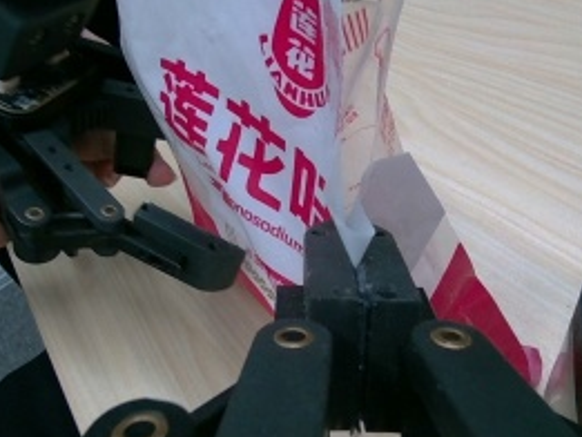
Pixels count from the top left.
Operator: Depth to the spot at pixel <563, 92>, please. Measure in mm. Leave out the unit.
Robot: 284
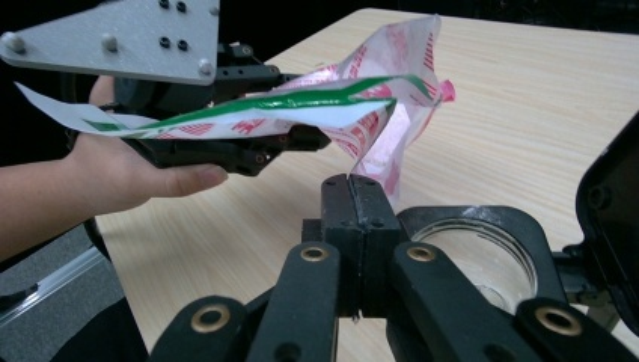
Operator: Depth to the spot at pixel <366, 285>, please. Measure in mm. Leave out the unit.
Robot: 80
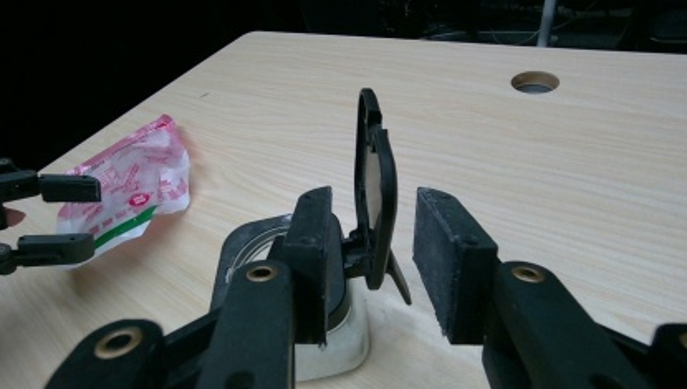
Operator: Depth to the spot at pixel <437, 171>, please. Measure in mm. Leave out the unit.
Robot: 337
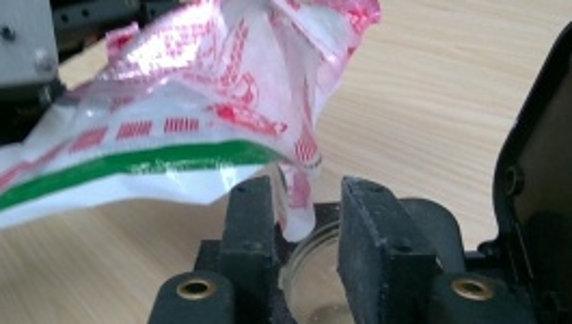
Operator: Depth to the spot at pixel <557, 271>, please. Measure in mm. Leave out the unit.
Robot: 130
